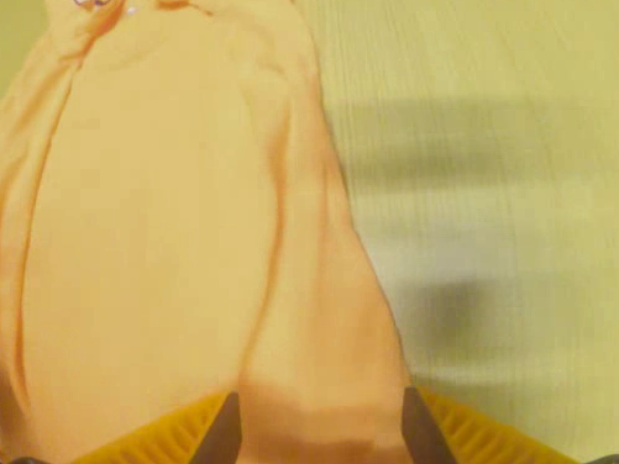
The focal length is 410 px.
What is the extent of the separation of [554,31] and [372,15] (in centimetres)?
10.6

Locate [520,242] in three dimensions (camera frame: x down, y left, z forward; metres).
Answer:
(0.005, -0.086, 0.145)

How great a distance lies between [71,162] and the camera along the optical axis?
205 millimetres

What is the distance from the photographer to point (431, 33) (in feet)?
0.59

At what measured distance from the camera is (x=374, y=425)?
0.461 ft

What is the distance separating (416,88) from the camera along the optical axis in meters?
0.17

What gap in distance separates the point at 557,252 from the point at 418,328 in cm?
6.9

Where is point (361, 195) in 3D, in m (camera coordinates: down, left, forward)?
(-0.018, -0.022, 0.167)

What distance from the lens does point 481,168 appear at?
0.513 feet

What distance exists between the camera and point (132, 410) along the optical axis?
0.532 ft

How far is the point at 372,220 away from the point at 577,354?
11.0 cm

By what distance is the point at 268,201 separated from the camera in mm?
170

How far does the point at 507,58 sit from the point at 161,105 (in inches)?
7.39

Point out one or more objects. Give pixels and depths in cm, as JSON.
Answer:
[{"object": "shirt", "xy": [145, 230], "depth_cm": 18.3}]

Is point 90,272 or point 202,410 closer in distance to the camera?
point 202,410

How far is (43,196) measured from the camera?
0.20 metres

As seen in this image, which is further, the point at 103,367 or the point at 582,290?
the point at 103,367
